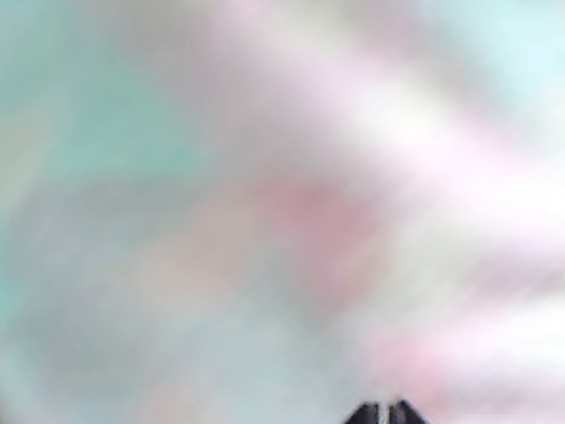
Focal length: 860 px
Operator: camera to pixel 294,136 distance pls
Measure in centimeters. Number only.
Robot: 24.6
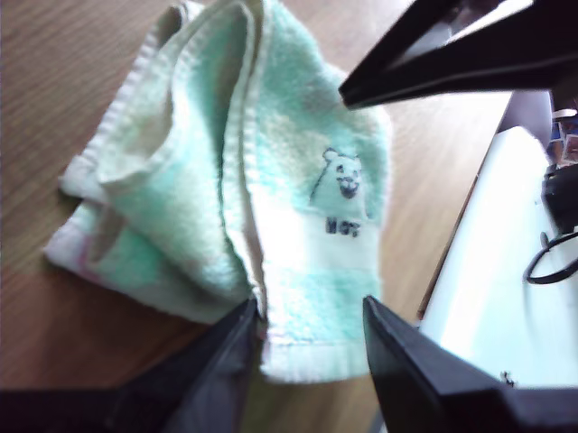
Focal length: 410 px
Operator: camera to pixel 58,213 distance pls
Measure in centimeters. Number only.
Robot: 13.7
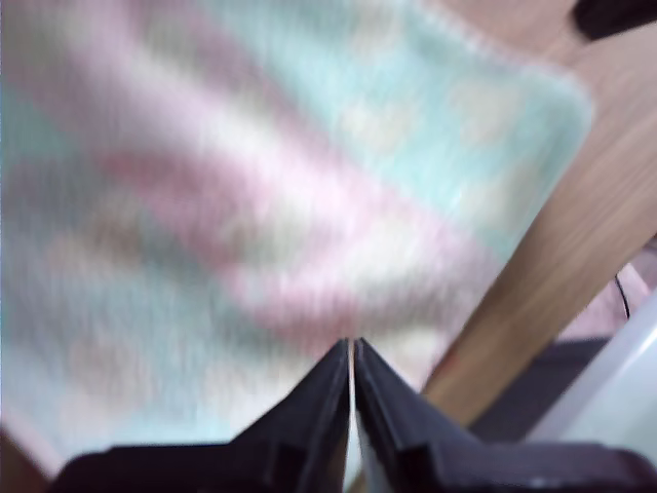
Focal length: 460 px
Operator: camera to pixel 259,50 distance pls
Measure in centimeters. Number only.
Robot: 19.4
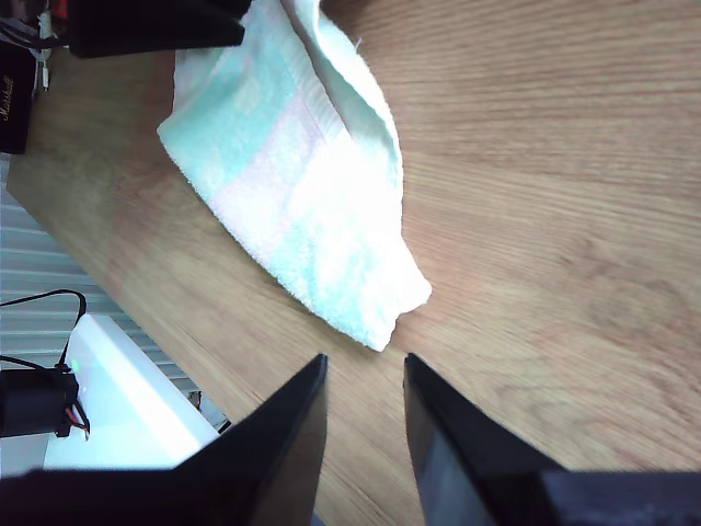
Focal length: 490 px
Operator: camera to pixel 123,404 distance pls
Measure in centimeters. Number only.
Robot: 40.7
